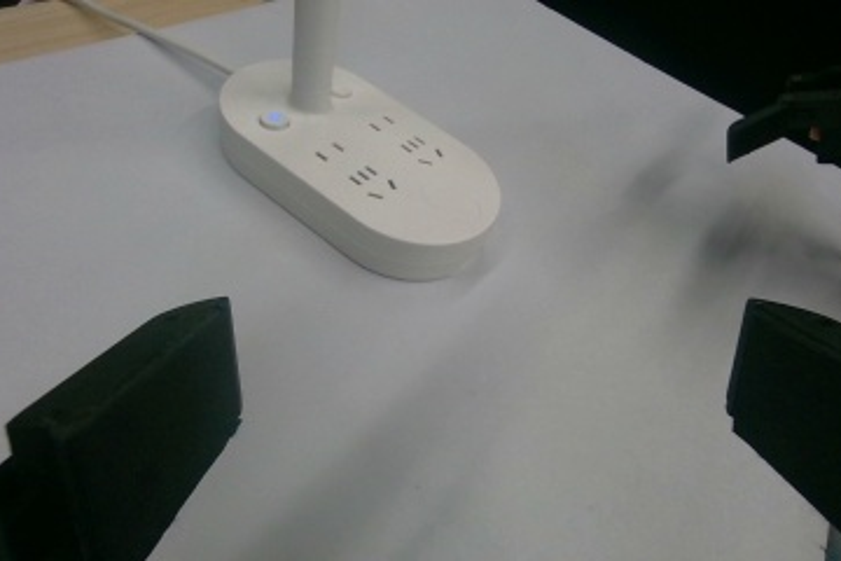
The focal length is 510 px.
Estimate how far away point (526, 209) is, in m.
0.335
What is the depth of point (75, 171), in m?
0.263
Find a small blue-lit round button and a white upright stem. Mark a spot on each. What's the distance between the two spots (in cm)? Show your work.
Small blue-lit round button: pixel (274, 120), depth ~ 27.6 cm
White upright stem: pixel (311, 52), depth ~ 26.2 cm
Gap across the image ~ 3.9 cm
Depth gap = 27.6 - 26.2 = 1.4 cm
Distance = sqrt(gap across the image**2 + depth gap**2) = sqrt(3.9**2 + 1.4**2) = 4.1 cm
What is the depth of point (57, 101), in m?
0.290
